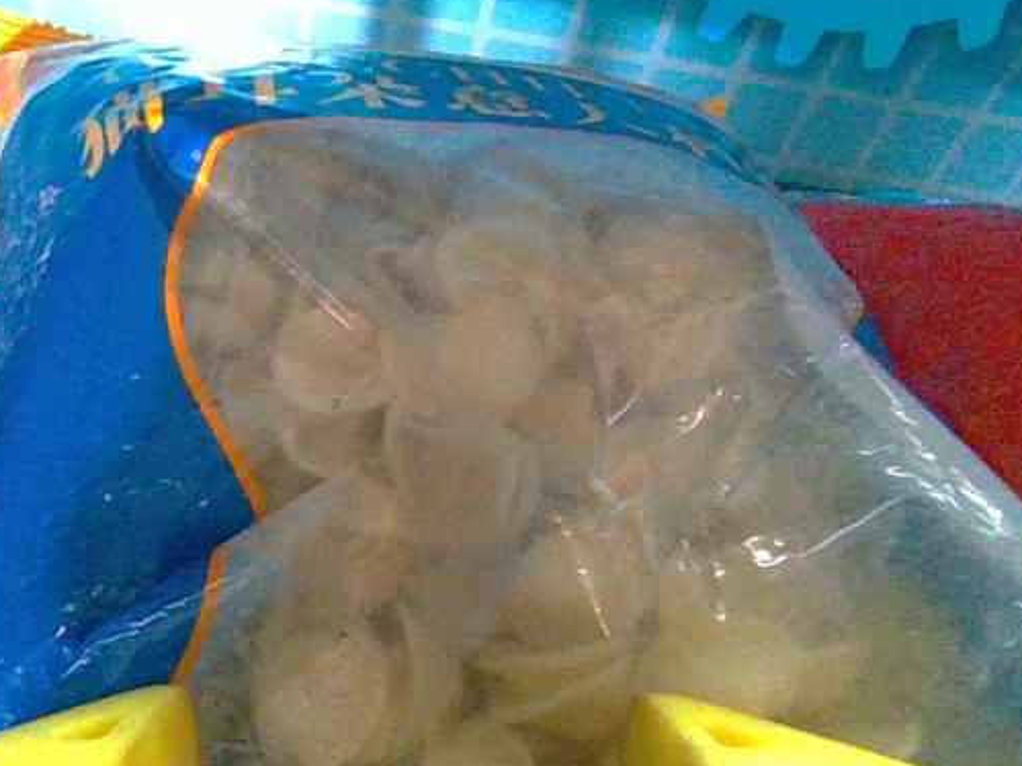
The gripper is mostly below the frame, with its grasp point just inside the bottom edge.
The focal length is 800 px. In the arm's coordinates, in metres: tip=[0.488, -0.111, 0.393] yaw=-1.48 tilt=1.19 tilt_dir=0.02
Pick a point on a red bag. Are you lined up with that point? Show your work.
Red bag: pixel (951, 343)
Spot straight below the gripper: below the image
Offset right in the image ≈ 0.110 m
Offset up in the image ≈ 0.085 m
Image right, in the arm's axes = (cos(yaw), sin(yaw)) = (cos(-1.48), sin(-1.48)) = (0.091, -0.996)
Image up, in the arm's axes = (-sin(yaw), cos(yaw)) = (0.996, 0.091)
Move = offset right × image right + offset up × image up = 0.110 × (0.091, -0.996) + 0.085 × (0.996, 0.091) = (0.095, -0.102) m
Goal = tip + move = (0.488, -0.111) + (0.095, -0.102) = (0.583, -0.213) m
Distance to move = √(0.095² + (-0.102)²) = 0.139 m
Lined up (within 0.02 m)? 0.139 ≥ 0.02, so no
